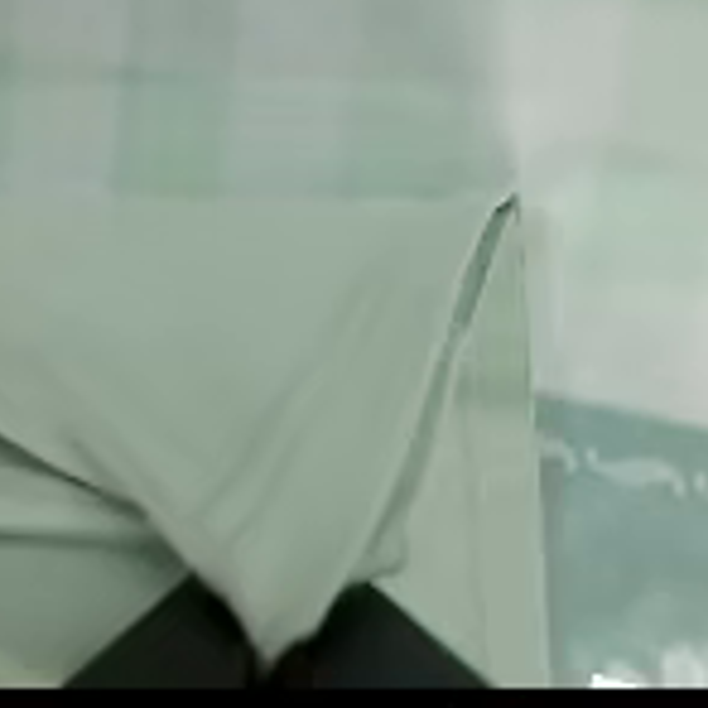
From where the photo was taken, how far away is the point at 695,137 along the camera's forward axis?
13.78 inches

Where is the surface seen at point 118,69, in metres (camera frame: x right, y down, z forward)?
(-0.081, -0.097, 0.372)

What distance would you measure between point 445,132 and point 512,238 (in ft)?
0.135

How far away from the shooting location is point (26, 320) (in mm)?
359

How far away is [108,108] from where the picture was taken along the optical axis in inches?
14.82

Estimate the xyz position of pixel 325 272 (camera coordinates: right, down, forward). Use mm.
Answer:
(-10, -28, 372)

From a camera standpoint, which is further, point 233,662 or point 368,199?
point 368,199

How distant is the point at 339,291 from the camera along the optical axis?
370 millimetres

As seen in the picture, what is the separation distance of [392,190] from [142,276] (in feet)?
0.295

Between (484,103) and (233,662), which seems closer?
(233,662)

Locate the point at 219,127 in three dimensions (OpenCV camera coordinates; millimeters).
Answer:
(-46, -77, 372)

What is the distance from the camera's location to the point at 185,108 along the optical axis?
0.372 meters

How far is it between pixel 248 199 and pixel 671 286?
14.2 cm

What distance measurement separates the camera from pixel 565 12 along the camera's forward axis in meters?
0.345

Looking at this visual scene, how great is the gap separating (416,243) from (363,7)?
0.256 ft

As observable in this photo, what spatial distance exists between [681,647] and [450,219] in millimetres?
172

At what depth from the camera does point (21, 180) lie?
39.0 cm

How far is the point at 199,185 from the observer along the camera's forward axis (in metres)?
0.380

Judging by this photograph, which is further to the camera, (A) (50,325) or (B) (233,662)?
(A) (50,325)

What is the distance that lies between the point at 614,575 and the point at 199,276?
17.8cm

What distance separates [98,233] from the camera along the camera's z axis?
15.08 inches
